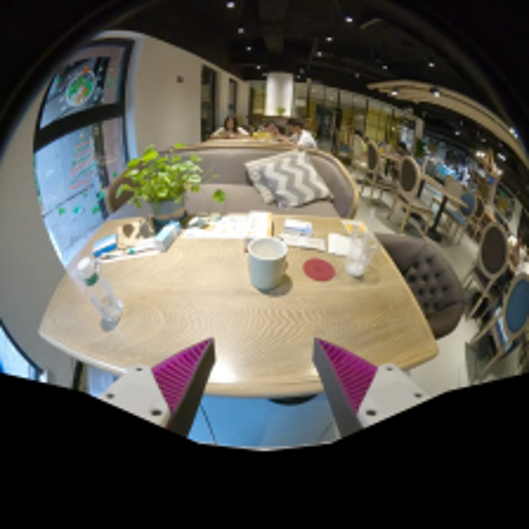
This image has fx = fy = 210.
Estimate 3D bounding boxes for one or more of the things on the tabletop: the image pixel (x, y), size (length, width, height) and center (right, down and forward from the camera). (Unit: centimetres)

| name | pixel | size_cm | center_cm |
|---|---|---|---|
| white mug | [268, 265] | [8.7, 8.7, 9.5] | [0.6, 0.0, 48.5] |

